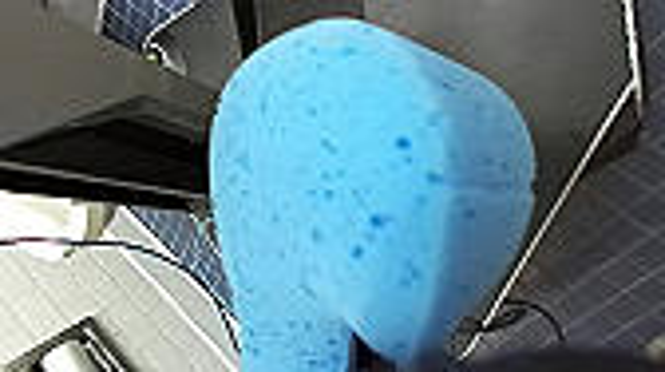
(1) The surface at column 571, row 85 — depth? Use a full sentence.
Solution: Seen from the camera, the surface at column 571, row 85 lies at a depth of 31.2 centimetres.
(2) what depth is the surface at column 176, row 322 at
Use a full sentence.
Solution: From the lens, the surface at column 176, row 322 is about 107.2 centimetres away.
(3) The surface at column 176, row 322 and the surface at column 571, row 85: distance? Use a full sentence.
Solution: The direct distance between the surface at column 176, row 322 and the surface at column 571, row 85 works out to 114.2 centimetres.
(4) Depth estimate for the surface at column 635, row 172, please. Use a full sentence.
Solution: From the lens, the surface at column 635, row 172 is about 54.9 centimetres away.
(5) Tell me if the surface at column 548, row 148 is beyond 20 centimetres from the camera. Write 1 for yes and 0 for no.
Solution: 1
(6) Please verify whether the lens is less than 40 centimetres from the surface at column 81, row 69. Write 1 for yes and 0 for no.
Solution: 1
